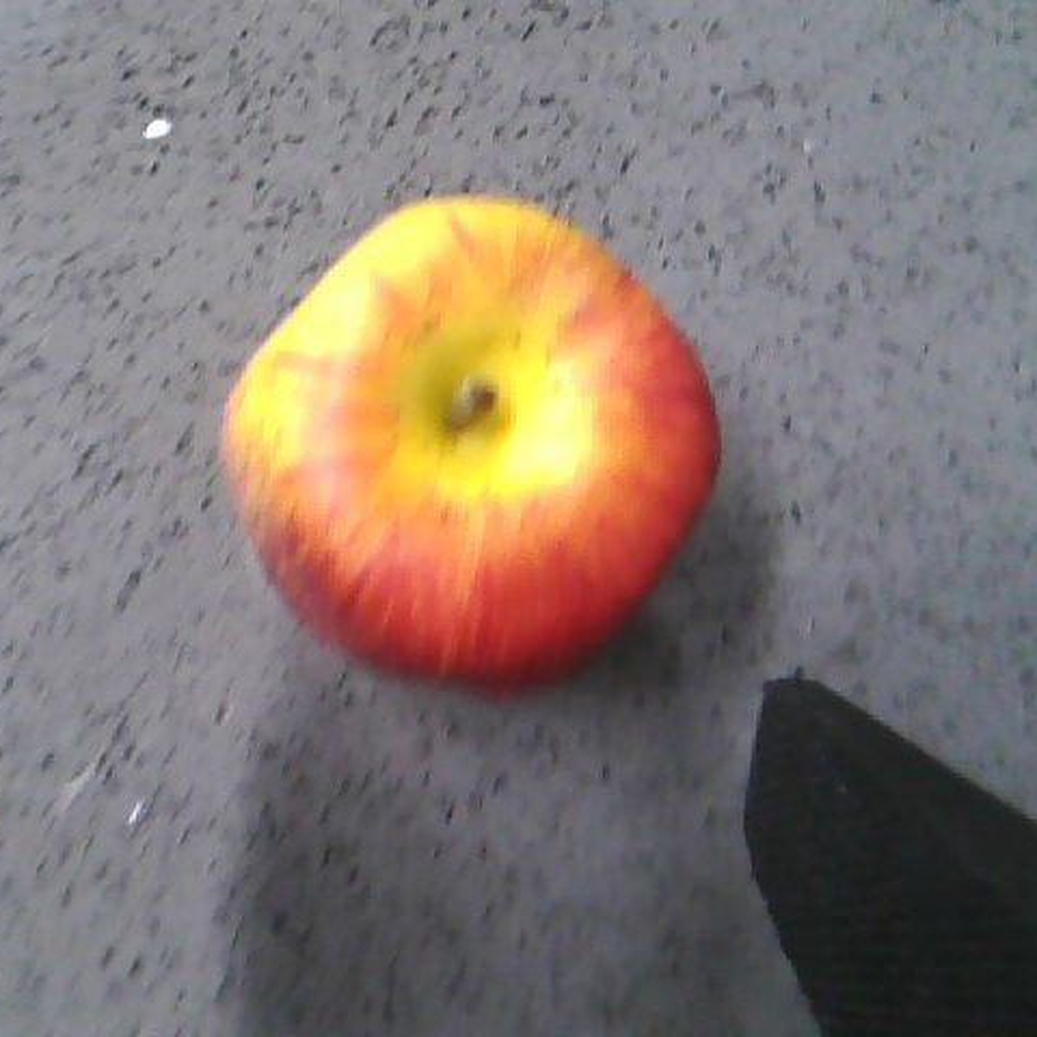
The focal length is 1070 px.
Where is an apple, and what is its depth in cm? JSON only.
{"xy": [472, 437], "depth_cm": 15.1}
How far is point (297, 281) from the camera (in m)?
0.218
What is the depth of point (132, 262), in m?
0.215
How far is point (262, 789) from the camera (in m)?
0.193
